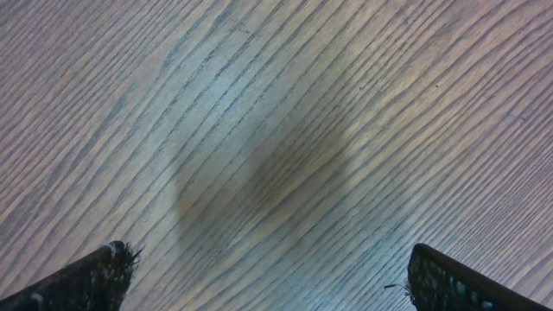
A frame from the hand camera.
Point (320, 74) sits 18cm from the camera.
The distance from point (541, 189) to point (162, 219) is 26cm.
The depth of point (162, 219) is 19cm.
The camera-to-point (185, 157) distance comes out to 19cm.
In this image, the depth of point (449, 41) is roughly 19cm.
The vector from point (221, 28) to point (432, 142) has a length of 16cm.
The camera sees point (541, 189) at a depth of 20cm.
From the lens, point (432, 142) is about 19cm away.
